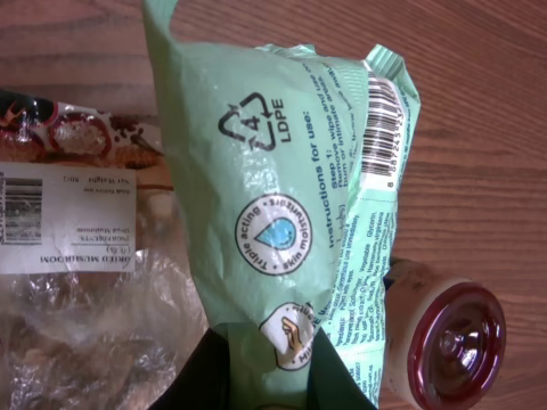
Does pixel (x=181, y=142) sit beyond the 0.1 m mark from the camera? nope
How far away from the viewer does pixel (x=398, y=330) sit? 0.17 m
If you measured straight from pixel (x=181, y=142) to pixel (x=70, y=301) with a ruler, what would you get? 0.11 m
For pixel (x=473, y=197) and pixel (x=248, y=73), whose distance to the camera is larger? pixel (x=473, y=197)
What's the depth of pixel (x=70, y=301) in this frame? 0.14 m
